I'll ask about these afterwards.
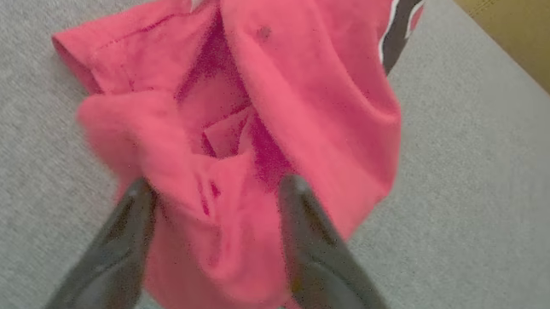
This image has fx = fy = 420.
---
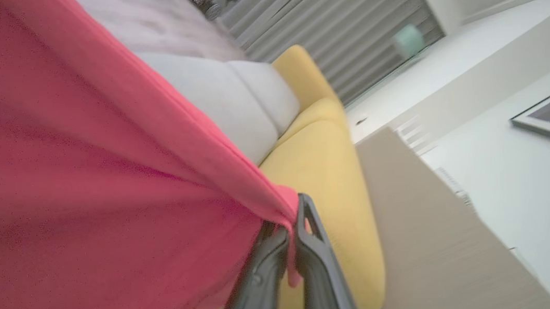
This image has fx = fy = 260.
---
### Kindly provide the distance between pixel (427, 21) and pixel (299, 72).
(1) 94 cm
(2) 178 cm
2

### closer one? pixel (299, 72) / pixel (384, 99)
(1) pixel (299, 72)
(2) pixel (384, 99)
2

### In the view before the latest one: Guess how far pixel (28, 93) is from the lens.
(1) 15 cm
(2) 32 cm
1

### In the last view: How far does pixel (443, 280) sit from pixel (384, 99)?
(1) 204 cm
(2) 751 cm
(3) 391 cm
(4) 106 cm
1

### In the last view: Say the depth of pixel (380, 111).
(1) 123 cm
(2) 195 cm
2

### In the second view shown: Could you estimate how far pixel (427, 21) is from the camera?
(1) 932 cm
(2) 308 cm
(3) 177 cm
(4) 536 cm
2

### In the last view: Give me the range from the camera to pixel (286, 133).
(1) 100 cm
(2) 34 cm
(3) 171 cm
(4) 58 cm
3

